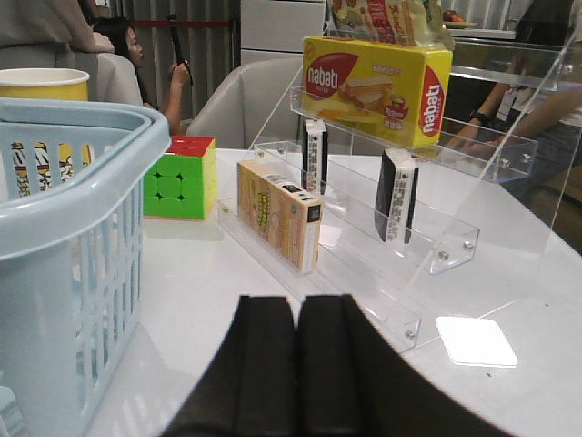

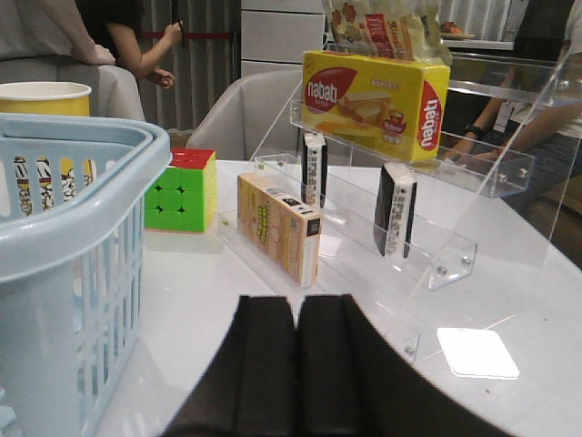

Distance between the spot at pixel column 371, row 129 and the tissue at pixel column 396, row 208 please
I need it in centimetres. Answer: 12.2 cm.
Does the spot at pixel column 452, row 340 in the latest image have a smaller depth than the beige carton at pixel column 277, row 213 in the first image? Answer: Yes.
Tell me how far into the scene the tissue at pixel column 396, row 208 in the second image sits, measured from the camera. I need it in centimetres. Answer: 39.3 cm.
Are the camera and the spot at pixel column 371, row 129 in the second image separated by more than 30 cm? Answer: Yes.
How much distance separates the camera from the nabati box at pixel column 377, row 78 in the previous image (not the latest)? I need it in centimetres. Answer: 45.6 cm.
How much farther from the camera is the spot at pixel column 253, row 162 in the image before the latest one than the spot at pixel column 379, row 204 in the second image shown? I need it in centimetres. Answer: 14.2 cm.
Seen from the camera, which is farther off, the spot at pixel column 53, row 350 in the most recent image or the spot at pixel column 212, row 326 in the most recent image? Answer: The spot at pixel column 212, row 326 in the most recent image.
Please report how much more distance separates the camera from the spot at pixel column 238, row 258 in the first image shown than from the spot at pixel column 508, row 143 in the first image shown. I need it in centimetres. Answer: 13.9 cm.
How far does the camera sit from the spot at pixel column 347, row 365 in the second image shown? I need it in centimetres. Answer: 8.8 cm.
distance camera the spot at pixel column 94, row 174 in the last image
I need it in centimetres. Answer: 38.6 cm.
